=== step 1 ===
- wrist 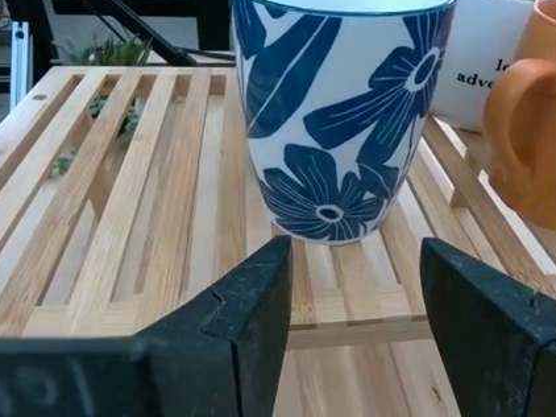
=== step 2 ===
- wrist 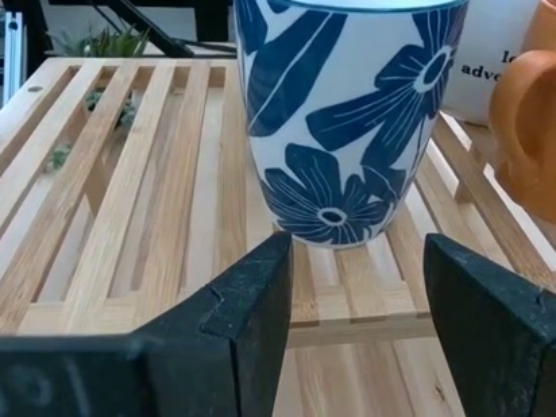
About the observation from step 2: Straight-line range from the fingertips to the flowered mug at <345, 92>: 0.056 metres.
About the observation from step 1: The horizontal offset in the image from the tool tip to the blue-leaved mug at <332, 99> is 0.004 metres to the left.
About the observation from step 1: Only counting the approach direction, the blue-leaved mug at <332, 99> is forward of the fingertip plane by 0.048 metres.
